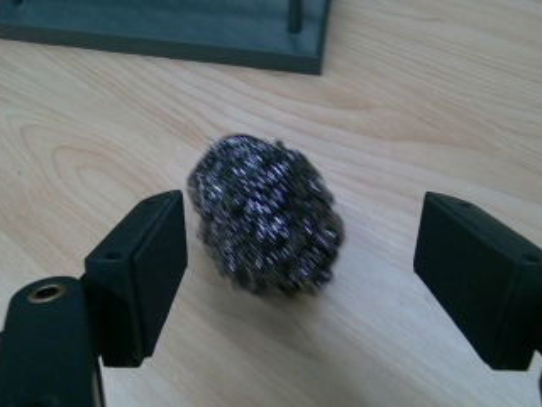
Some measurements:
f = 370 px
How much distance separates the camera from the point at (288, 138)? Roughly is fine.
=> Approximately 8 in.
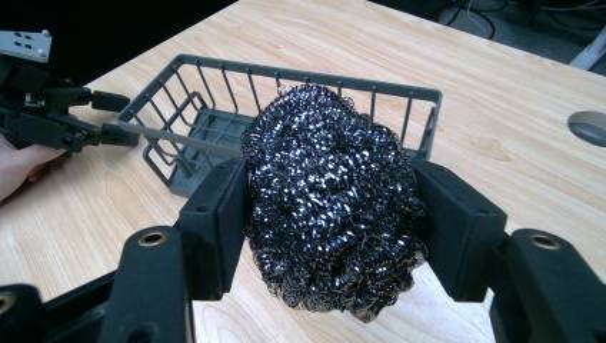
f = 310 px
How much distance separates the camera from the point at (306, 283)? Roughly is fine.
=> Approximately 3 in.
